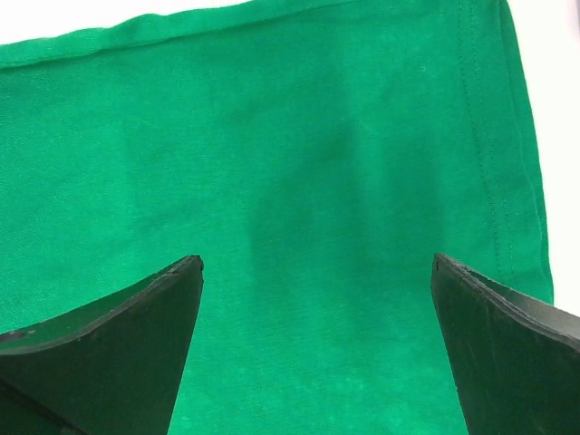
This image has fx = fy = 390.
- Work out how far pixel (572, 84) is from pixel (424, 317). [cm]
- My estimate is 13.5 centimeters.
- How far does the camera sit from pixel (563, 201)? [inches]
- Somewhere near 7.1 inches.
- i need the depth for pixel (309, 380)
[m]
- About 0.192 meters from the camera.
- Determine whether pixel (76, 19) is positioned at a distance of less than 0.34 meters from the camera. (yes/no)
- Yes
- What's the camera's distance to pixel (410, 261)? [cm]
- 18.7 centimeters.
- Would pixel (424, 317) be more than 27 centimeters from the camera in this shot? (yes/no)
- No
